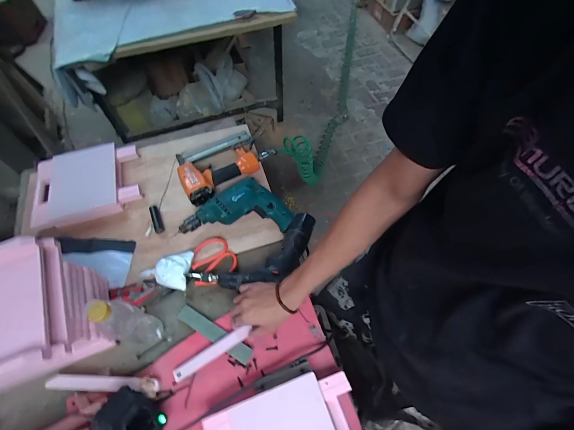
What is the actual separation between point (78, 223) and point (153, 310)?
296mm

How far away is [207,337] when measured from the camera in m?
0.574

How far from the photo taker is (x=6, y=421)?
0.528m

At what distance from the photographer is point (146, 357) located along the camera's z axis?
0.569 metres

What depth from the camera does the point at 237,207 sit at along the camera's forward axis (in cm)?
67.8

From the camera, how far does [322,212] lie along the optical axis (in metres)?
1.527

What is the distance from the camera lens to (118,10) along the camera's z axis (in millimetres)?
1178

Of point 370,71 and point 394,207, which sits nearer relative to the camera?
point 394,207

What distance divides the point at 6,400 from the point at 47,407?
0.091 m

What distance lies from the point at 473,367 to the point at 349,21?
2.725m

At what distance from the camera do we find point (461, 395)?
13.79 inches

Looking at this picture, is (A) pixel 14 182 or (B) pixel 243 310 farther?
(A) pixel 14 182

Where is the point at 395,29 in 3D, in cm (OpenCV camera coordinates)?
(80.1, -136.4, 218.6)

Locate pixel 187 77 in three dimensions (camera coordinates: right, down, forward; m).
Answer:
(-0.568, -0.786, 1.691)

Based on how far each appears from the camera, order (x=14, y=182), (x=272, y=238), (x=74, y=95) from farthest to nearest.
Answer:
(x=14, y=182), (x=74, y=95), (x=272, y=238)

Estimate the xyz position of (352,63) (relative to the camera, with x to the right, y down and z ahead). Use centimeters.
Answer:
(47.7, -109.8, 215.6)

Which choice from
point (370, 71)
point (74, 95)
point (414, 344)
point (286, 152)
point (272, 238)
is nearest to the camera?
point (414, 344)

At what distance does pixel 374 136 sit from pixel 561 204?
5.601 ft

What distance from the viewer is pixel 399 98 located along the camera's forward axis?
329mm

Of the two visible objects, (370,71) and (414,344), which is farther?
(370,71)

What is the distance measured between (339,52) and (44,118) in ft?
6.448

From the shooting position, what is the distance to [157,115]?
59.39 inches

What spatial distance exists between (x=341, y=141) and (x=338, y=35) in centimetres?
117.4
